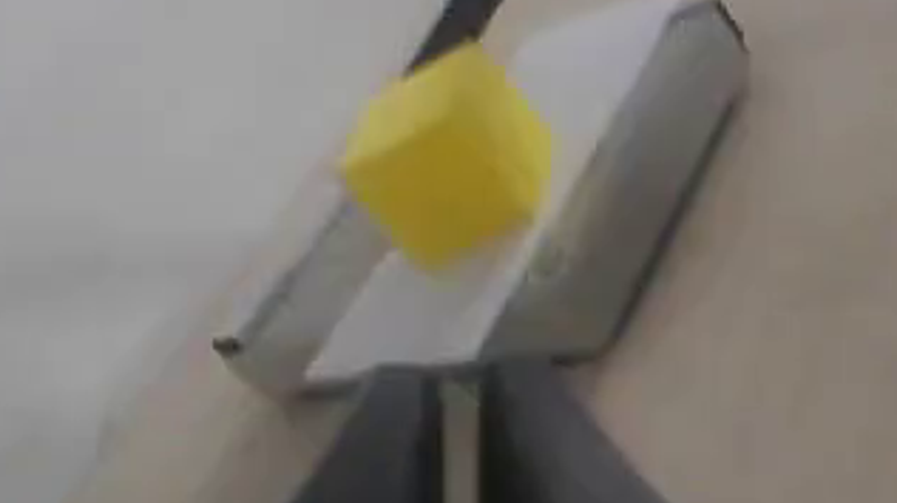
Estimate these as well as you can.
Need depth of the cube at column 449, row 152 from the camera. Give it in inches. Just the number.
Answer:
21.5
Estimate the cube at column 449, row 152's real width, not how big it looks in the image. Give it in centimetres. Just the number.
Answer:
8.4
